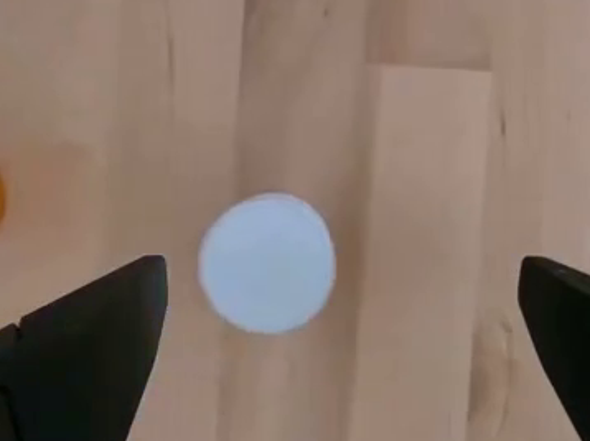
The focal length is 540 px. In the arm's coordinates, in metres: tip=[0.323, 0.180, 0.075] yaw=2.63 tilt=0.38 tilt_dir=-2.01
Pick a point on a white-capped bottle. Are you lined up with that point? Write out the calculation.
White-capped bottle: pixel (267, 262)
Spot straight below the gripper: (346, 263)
Gap right in the image ≈ -0.018 m
Gap up in the image ≈ 0.000 m
Image right, in the arm's axes = (cos(yaw), sin(yaw)) = (cos(2.63), sin(2.63)) = (-0.872, 0.490)
Image up, in the arm's axes = (-sin(yaw), cos(yaw)) = (-0.490, -0.872)
Move = gap right × image right + gap up × image up = -0.018 × (-0.872, 0.490) + 0.000 × (-0.490, -0.872) = (0.016, -0.009) m
New position = tip + move = (0.323, 0.180) + (0.016, -0.009) = (0.339, 0.171) m
Length of the move = √(0.016² + (-0.009)²) = 0.018 m
Lined up (within 0.02 m)? 0.018 < 0.02, so yes
